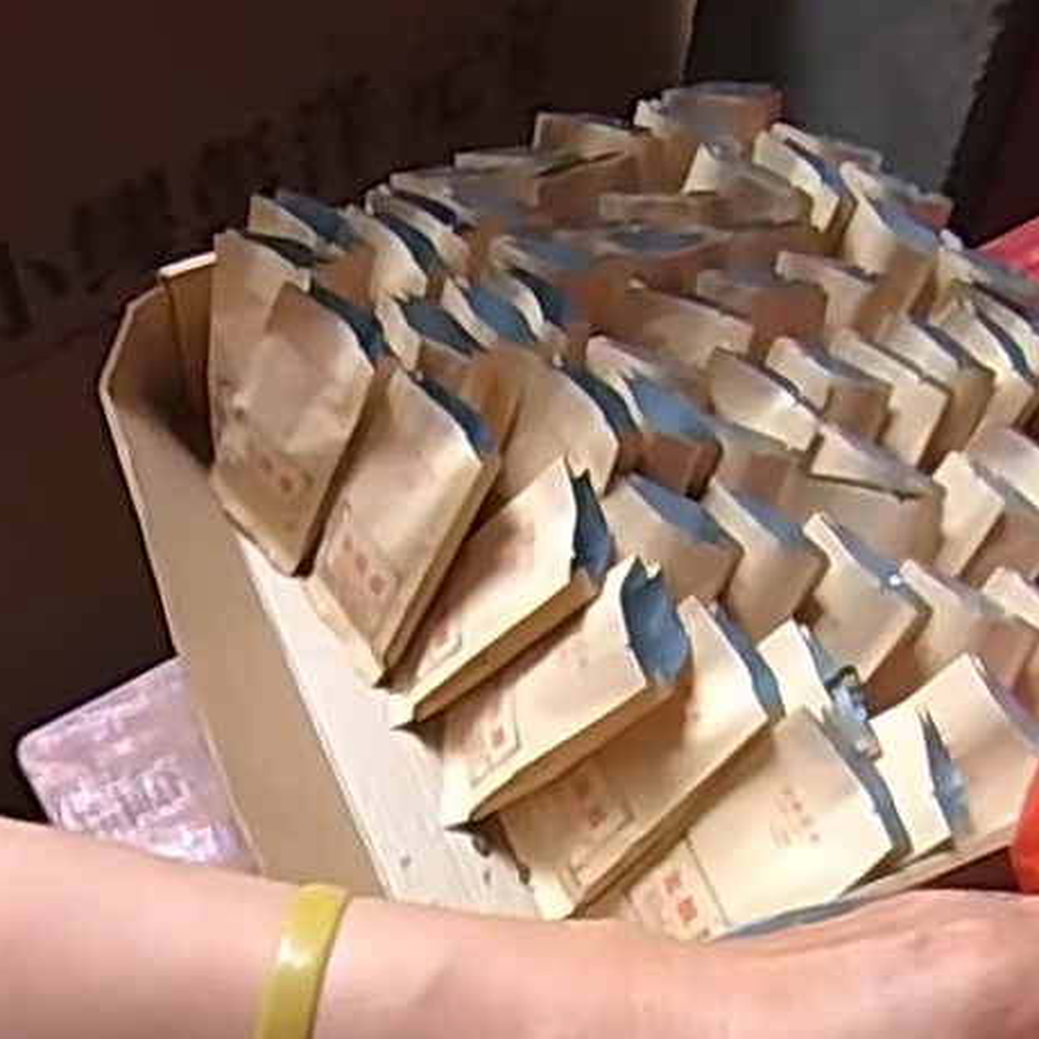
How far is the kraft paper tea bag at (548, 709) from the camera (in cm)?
48.8
